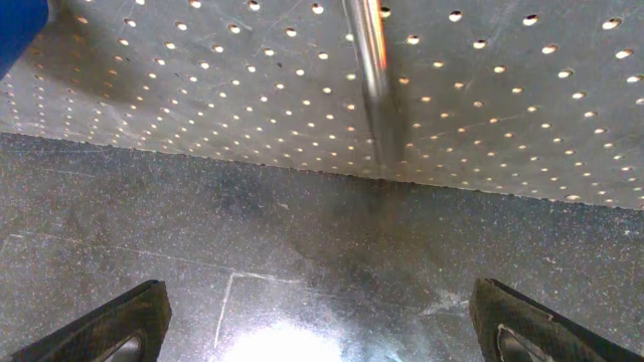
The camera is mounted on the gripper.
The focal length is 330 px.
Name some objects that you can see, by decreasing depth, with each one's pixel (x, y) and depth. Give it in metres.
shiny metal rod: [387, 127]; 0.204 m
perforated metal panel: [541, 99]; 0.156 m

